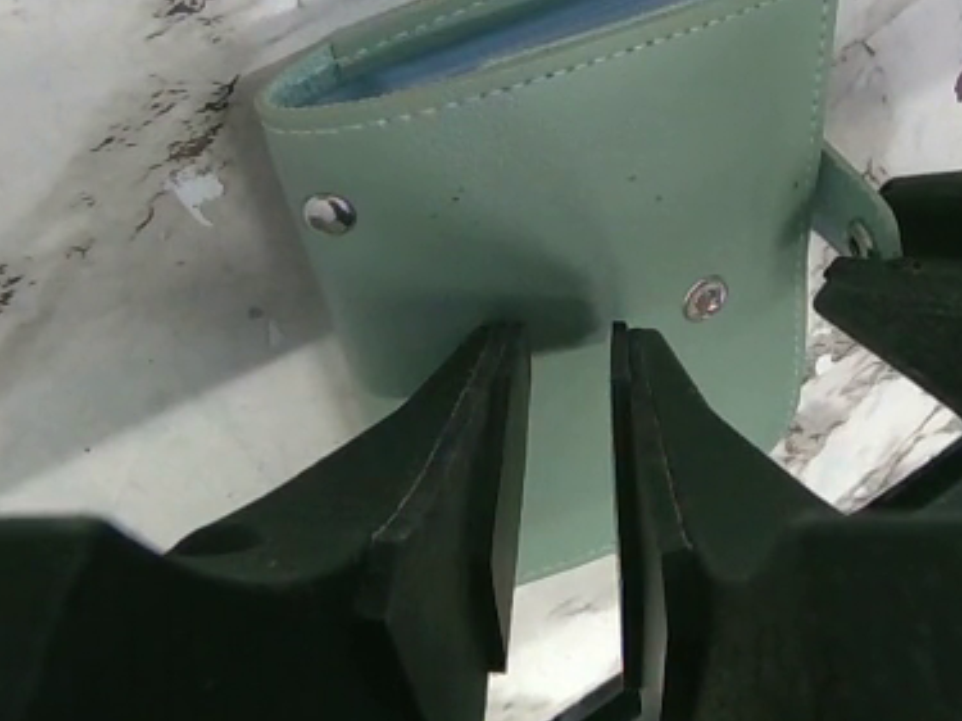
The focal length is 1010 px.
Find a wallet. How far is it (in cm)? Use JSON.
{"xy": [568, 144], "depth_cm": 13.6}
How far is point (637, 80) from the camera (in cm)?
13.6
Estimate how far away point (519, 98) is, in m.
0.13
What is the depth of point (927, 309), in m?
0.15
